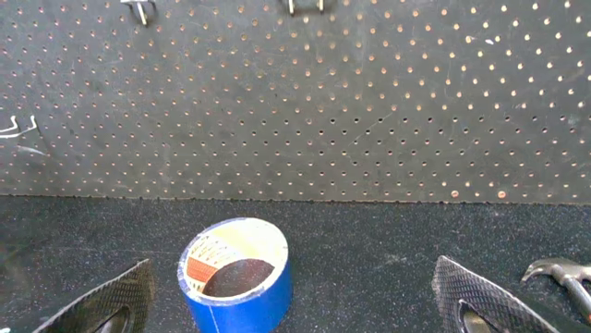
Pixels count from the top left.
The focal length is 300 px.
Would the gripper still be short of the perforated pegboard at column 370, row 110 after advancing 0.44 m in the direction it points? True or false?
False.
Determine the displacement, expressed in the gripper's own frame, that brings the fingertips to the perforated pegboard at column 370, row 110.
Move 0.078 m right, 0.025 m down and 0.245 m forward.
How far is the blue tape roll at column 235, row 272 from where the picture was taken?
About 0.292 m from the camera.
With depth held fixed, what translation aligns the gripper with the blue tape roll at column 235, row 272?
Jog 0.060 m left and 0.152 m down.
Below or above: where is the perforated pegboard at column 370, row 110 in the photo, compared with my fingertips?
The perforated pegboard at column 370, row 110 appears above the fingertips in the photo.
